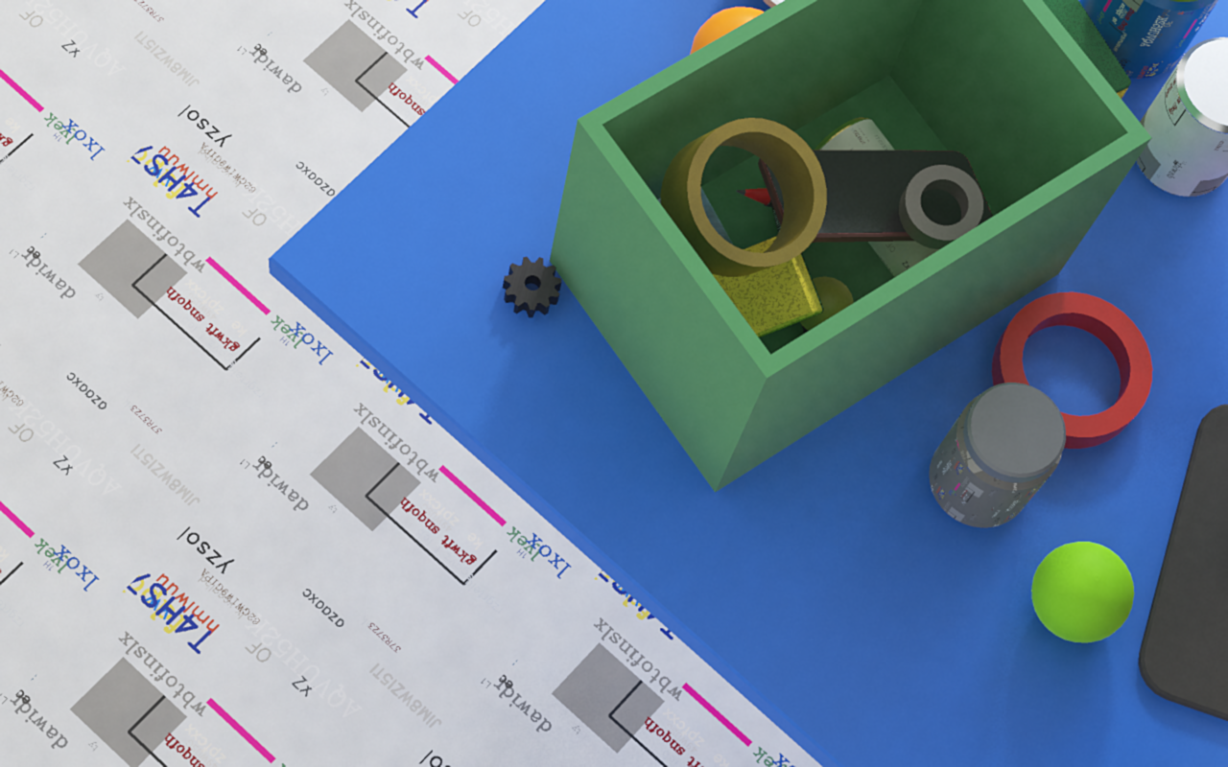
Looking through the camera, the gear at (535, 277) is about 1.74 m away.
The segment joining the surface at (851, 375) and the surface at (1125, 404) has a length of 0.21 m.
The 3D distance between the gear at (535, 277) and the jar at (998, 454) comes to 0.34 m.
From where the picture was taken, the jar at (998, 454) is about 1.62 m away.
From where the picture was taken, the surface at (1090, 14) is about 1.82 m away.
